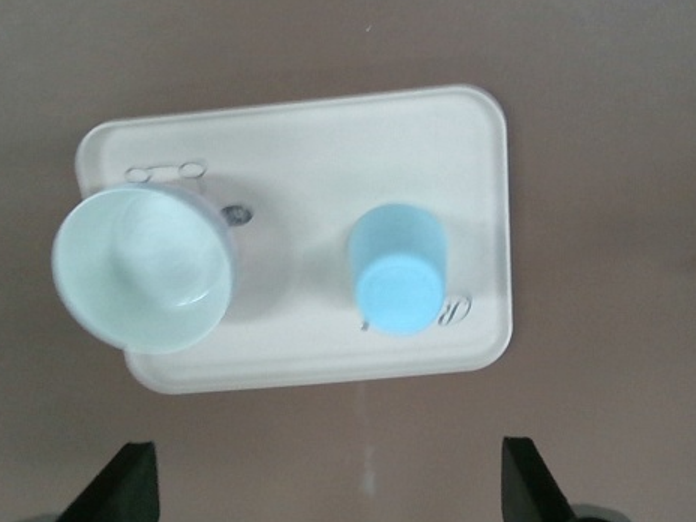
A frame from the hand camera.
fingertip-to-pale upright cup at (141, 269) distance (inches)	12.3
wrist cam up-down from the tool axis to the tray at (333, 156) (inches; count up as positive)	+3.6
the tray at (333, 156) along-axis offset from fingertips (inches)	10.4
